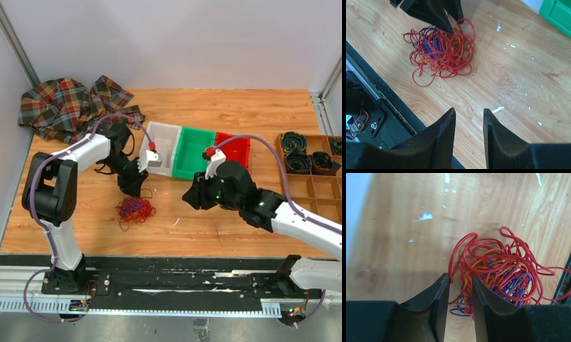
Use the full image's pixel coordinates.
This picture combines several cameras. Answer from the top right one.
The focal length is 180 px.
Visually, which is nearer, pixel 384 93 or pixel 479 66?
pixel 479 66

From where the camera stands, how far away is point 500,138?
8.2cm

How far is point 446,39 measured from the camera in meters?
0.305

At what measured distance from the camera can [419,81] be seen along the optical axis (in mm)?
381

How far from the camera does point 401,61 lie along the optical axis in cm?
41.8

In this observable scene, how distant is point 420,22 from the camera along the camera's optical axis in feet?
1.310

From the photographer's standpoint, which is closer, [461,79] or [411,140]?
[411,140]

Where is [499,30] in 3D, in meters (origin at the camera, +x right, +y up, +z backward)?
(0.069, 0.090, -0.300)

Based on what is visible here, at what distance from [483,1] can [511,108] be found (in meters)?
0.195

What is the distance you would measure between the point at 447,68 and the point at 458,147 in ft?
0.458

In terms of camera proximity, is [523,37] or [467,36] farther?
[467,36]

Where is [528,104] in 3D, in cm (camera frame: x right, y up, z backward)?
(10.4, -3.1, -26.1)

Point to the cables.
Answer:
(441, 48)

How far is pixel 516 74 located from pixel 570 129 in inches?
4.25

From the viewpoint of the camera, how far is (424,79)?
374 mm

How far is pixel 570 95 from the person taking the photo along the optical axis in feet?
0.761

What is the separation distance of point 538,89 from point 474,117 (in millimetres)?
114

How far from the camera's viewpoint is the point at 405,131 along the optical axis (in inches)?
15.28
